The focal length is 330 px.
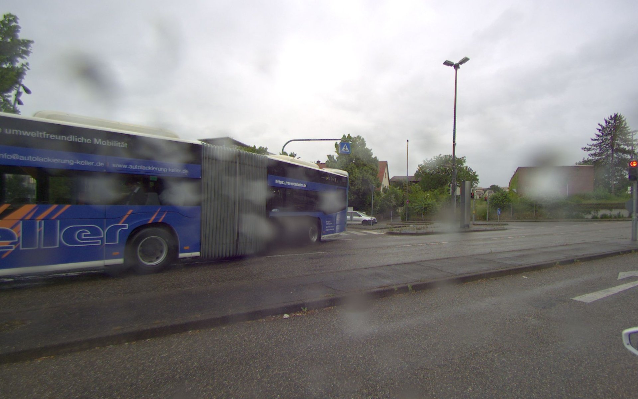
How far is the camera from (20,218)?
5427mm

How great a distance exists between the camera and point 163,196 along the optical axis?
7.10 m

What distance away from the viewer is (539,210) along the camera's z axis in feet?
126

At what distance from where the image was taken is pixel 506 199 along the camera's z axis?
130 feet

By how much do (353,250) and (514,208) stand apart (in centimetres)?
3634

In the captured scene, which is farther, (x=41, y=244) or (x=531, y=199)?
(x=531, y=199)

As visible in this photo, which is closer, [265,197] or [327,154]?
[265,197]

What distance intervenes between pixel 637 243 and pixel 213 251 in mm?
14029

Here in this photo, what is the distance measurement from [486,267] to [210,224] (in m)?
6.29

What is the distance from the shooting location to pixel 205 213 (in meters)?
7.74

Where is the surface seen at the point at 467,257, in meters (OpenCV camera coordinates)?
(3.63, 1.31, 8.11)

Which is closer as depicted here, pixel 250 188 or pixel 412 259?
pixel 412 259

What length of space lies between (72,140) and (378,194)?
4627cm

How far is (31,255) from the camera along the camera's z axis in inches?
218

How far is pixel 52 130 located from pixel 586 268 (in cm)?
1137

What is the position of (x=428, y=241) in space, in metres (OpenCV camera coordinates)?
(4.20, 1.49, 12.79)

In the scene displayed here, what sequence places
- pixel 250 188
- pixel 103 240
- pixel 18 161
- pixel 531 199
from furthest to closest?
pixel 531 199 → pixel 250 188 → pixel 103 240 → pixel 18 161

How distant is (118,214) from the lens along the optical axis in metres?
6.44

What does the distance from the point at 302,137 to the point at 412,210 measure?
25138mm

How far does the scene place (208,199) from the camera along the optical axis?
25.6 feet

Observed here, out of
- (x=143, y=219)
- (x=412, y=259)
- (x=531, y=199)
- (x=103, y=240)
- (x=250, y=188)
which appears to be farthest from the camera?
(x=531, y=199)

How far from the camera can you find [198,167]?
755 centimetres

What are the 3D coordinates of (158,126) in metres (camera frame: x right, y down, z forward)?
(-3.61, -1.60, 7.23)
